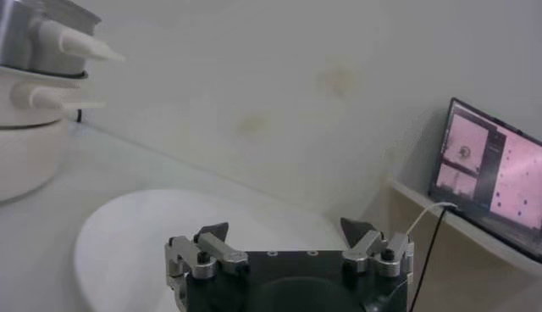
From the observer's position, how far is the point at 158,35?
2.043 ft

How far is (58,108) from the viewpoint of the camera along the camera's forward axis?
27.1 cm

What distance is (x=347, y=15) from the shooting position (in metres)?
0.659

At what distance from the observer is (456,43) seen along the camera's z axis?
706mm

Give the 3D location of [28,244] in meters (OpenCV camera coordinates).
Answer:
(-0.237, 0.080, 0.267)

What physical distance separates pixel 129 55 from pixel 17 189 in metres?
0.417

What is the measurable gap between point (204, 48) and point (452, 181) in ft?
2.203

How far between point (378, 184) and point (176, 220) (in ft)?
1.810

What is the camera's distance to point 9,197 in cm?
30.4

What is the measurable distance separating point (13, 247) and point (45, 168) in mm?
110

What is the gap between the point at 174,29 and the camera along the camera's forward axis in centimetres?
62.5

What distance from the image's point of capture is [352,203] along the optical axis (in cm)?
75.4

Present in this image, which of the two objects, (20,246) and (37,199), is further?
(37,199)

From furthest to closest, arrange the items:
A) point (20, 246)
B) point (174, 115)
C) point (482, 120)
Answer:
1. point (482, 120)
2. point (174, 115)
3. point (20, 246)

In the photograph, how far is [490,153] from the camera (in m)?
0.713

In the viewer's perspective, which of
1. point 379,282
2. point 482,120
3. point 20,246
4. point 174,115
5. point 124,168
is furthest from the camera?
point 482,120

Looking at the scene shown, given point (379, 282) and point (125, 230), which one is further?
point (125, 230)

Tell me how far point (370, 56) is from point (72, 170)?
66.6cm

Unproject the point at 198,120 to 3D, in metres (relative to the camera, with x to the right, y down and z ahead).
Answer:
(-0.177, -0.095, 0.660)

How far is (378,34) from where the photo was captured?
2.219 feet

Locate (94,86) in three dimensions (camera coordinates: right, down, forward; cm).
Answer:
(-39.7, -16.5, 61.3)

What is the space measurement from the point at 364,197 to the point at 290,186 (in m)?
0.210

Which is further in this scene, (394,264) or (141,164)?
(141,164)
